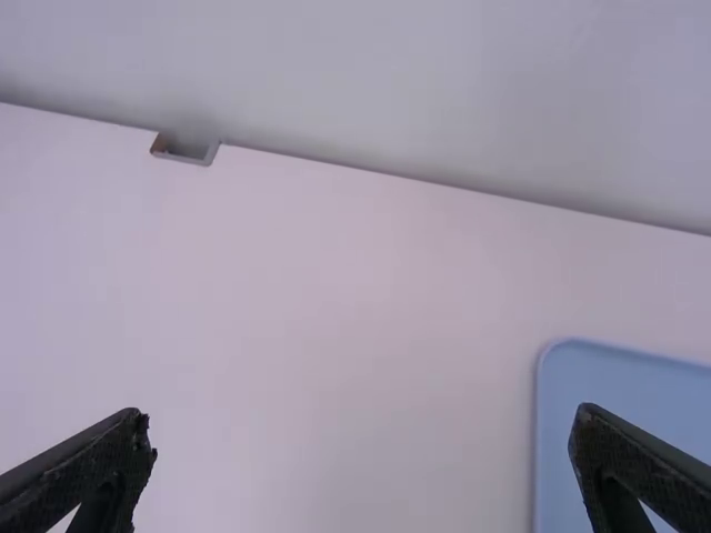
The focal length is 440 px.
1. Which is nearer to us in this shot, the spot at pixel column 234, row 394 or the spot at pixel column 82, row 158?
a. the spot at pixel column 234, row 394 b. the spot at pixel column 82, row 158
a. the spot at pixel column 234, row 394
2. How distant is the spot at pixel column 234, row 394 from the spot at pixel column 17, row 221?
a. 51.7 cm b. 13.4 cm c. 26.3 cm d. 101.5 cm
c. 26.3 cm
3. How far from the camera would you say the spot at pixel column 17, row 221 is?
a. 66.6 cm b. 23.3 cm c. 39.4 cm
c. 39.4 cm
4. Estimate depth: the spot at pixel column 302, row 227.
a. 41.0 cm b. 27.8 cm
a. 41.0 cm
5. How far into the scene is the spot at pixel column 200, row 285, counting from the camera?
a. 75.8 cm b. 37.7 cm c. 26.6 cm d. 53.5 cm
b. 37.7 cm
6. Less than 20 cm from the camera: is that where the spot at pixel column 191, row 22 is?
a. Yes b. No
b. No
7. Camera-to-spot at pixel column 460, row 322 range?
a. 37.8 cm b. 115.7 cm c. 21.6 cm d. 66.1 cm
a. 37.8 cm
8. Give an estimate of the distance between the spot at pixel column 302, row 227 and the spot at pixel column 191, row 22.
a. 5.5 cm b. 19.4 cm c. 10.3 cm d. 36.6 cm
b. 19.4 cm
